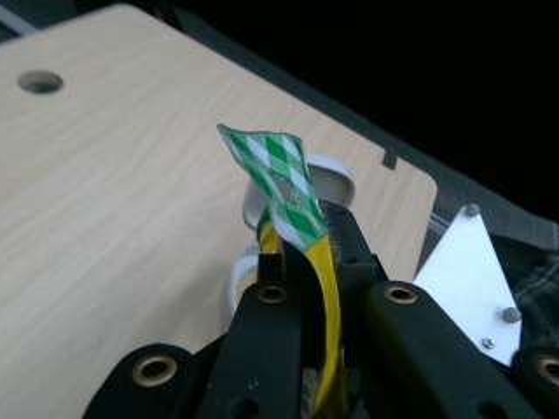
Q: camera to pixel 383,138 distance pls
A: 152.5 cm
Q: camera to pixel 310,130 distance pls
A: 56.6 cm
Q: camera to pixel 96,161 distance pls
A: 41.8 cm
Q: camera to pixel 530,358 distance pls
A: 5.8 cm
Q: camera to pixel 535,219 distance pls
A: 167.7 cm
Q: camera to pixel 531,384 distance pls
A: 5.4 cm
